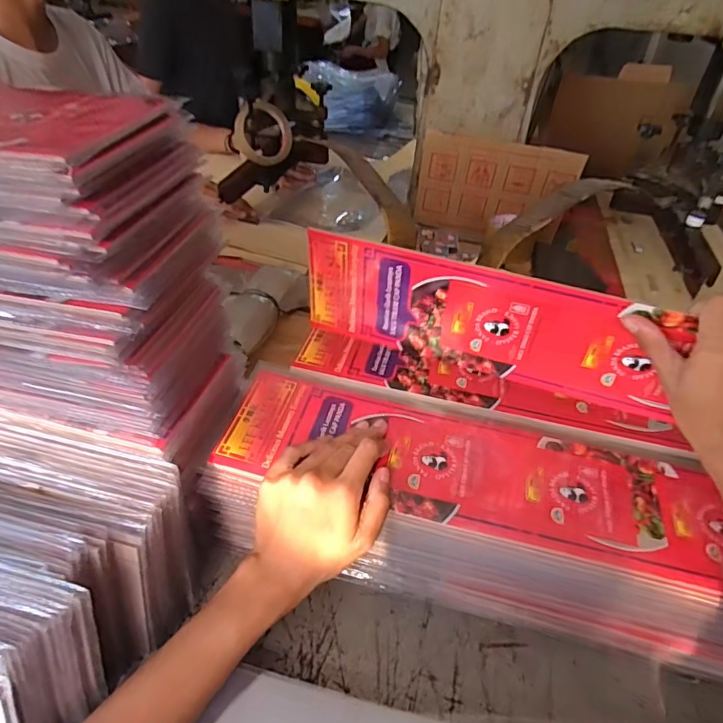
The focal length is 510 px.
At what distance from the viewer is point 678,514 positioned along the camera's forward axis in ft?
1.237

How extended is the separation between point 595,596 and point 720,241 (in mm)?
791

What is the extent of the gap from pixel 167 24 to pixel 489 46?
1401mm

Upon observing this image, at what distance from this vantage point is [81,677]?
29.5 centimetres

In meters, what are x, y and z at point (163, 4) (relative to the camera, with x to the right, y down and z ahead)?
(-0.627, -1.134, 1.607)

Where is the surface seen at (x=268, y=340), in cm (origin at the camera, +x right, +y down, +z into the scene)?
(-11.3, -2.5, 61.7)

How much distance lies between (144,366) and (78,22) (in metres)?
1.005

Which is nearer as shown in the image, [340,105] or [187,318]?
[187,318]

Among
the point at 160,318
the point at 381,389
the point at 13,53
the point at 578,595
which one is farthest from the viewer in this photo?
the point at 13,53

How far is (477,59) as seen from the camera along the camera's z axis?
28.80 inches

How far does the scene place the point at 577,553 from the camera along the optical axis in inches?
13.96

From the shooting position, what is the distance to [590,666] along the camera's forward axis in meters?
0.374

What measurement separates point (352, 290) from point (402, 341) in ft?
0.214

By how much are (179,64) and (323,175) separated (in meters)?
1.134

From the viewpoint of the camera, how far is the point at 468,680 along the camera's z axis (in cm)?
36.4

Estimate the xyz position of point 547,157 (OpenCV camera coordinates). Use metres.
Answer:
(0.285, -0.314, 0.778)

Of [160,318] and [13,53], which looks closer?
[160,318]

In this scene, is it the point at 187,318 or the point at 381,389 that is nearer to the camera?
the point at 187,318

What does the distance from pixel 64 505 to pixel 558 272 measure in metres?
0.723

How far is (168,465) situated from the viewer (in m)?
0.344

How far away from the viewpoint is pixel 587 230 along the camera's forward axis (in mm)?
944

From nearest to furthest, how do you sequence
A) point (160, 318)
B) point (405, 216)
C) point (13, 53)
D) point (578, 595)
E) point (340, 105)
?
1. point (160, 318)
2. point (578, 595)
3. point (405, 216)
4. point (13, 53)
5. point (340, 105)

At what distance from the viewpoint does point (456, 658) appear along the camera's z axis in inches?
14.76
